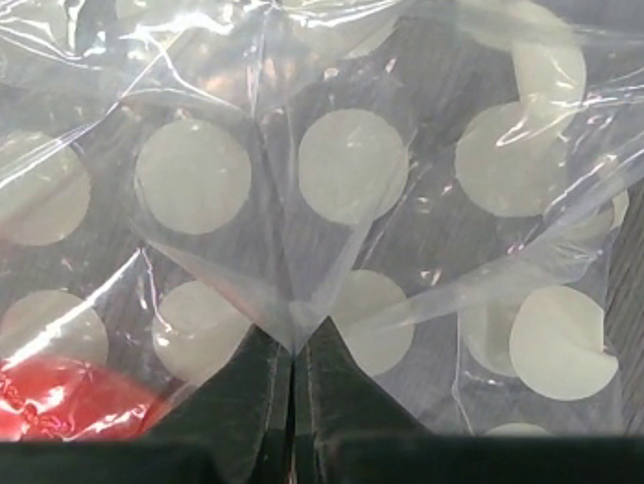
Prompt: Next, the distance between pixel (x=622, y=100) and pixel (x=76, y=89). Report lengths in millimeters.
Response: around 136 mm

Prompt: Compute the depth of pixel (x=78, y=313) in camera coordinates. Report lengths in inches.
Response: around 7.4 in

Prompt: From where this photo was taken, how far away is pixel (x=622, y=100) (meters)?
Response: around 0.183 m

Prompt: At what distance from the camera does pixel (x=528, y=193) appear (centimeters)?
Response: around 18.2 cm

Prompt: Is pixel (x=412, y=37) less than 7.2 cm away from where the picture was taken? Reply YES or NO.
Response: NO

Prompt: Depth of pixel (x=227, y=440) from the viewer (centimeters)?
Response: around 8.0 cm

